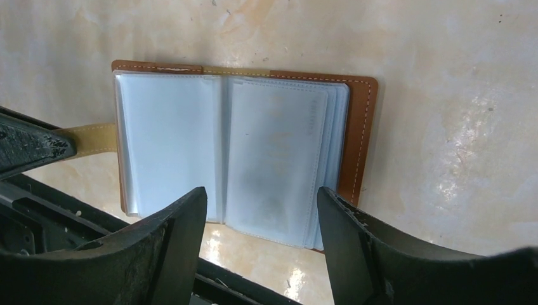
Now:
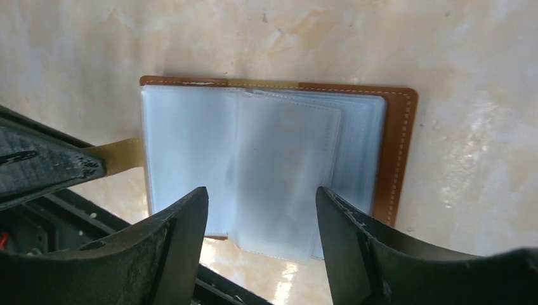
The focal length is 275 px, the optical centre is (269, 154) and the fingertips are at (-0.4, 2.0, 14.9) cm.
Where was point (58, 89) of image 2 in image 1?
[35, 90]
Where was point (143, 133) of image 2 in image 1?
[120, 121]
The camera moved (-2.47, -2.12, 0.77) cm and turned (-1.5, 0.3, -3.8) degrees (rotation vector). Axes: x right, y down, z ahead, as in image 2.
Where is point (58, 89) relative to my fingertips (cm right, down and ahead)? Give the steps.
In image 1: (35, 90)
Lens distortion: small
With the camera's turn undone = (35, 90) rotated by (1.5, -0.3, 3.8) degrees = (36, 66)
Disparity in y = 66 − 89 = -23 px
Pixels from centre = 66 − 154 = -88 px
Depth = (focal length × move down − pixels from centre × move ahead) / disparity = (275 × (-2.12) − (-88) × 0.77) / (-23) = (-583 − (-67.76)) / (-23) = -515.24 / (-23) = 22.4 cm
Right of the camera ≈ -17.5 cm
Down from the camera ≈ -5.3 cm
From the fingertips = (right, down, depth) − fingertips = (-17.5, -5.3, 22.4) − (-0.4, 2.0, 14.9) = (-17.1, -7.3, 7.5) cm
Between the fingers? no
